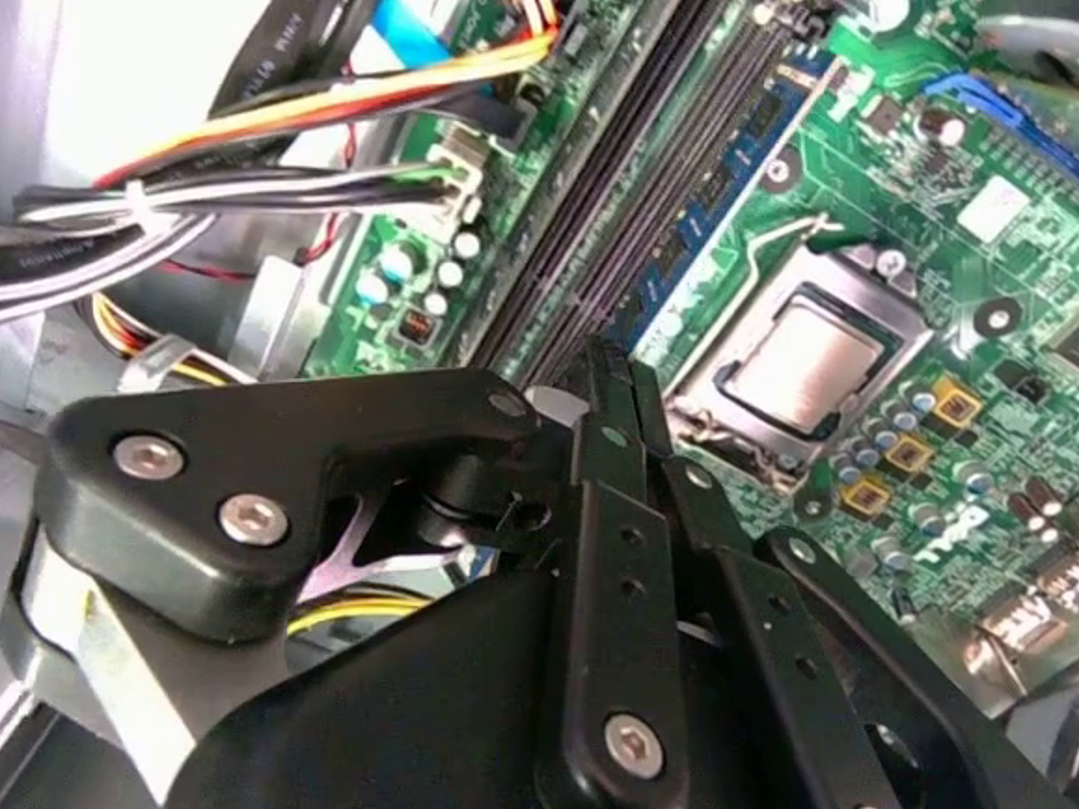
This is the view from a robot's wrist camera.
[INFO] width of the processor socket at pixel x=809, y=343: 65 millimetres
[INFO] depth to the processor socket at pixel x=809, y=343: 196 millimetres
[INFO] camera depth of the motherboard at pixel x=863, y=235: 185 millimetres
